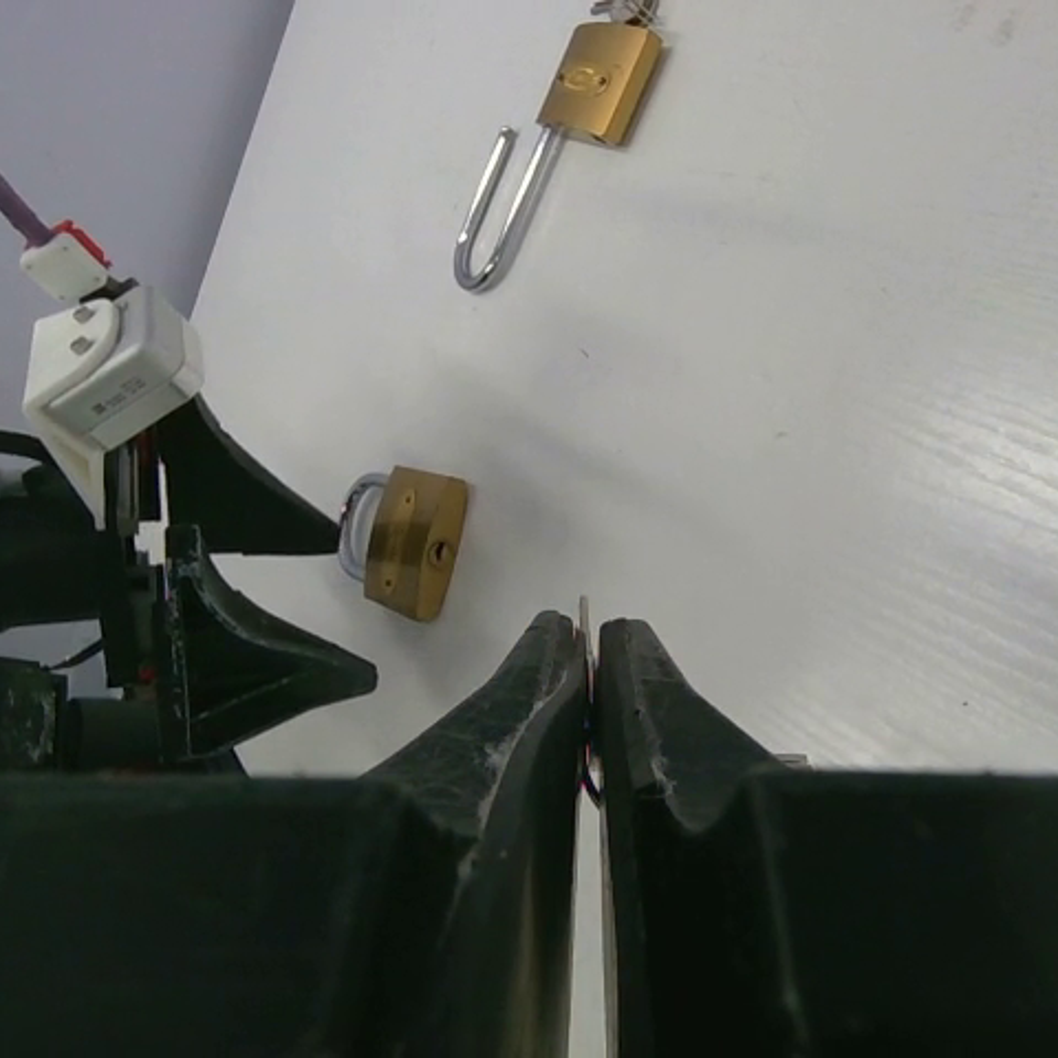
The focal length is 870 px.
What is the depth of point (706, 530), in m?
0.29
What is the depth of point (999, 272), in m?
0.24
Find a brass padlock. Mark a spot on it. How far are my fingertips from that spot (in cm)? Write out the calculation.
Where the fingertips would meet: at (592, 631), depth ≈ 14.9 cm
Brass padlock: at (404, 571), depth ≈ 39.2 cm
Forward = object depth − fingertip depth = 39.2 − 14.9 = 24.3 cm
Right of the fingertips ≈ -8.9 cm
Down from the fingertips ≈ 0.4 cm
Straight-line distance = √(forward² + right² + down²) = √(24.3² + (-8.9)² + 0.4²) = 25.9 cm
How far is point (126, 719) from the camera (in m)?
0.54
